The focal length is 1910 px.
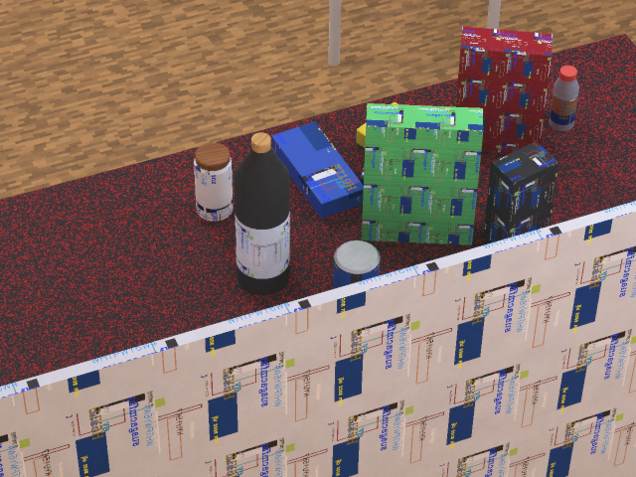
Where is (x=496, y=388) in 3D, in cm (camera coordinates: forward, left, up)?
(300.0, -28.0, -23.5)

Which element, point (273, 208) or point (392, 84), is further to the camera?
point (392, 84)

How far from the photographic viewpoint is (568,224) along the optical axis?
280.6 cm

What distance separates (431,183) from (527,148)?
17.0 centimetres

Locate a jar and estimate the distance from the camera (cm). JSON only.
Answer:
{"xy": [213, 182], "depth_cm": 319.8}

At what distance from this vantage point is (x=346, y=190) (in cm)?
327.7

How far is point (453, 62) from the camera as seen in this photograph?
4.721 metres

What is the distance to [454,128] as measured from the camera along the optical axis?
305.3 centimetres

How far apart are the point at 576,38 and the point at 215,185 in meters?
1.834

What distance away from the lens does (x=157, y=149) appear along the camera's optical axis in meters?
4.488

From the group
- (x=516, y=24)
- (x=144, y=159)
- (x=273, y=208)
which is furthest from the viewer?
(x=516, y=24)

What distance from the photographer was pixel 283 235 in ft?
10.093

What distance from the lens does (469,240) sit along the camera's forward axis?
3.232 metres

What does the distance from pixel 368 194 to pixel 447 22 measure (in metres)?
1.747

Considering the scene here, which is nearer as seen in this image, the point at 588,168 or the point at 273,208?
the point at 273,208

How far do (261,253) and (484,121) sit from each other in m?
0.522

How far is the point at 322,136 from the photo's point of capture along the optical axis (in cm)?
337.1

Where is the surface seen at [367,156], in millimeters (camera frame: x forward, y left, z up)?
(3103, -80, 133)
